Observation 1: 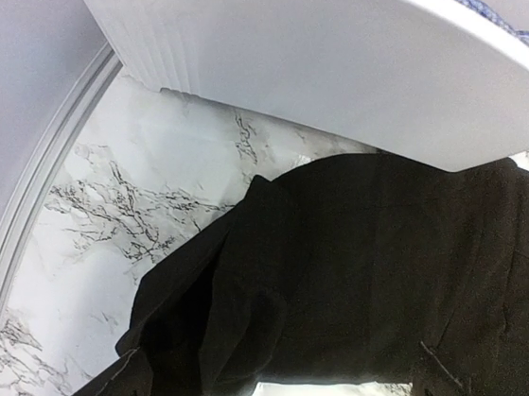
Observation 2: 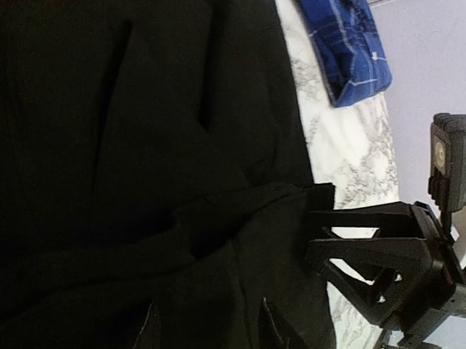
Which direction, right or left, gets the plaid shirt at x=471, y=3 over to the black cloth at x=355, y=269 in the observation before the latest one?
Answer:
left
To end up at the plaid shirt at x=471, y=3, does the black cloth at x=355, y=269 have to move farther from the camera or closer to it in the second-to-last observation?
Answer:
closer
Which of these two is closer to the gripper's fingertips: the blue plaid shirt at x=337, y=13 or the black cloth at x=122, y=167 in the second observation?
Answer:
black cloth
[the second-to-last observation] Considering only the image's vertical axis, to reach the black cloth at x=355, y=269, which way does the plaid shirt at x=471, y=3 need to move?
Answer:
down
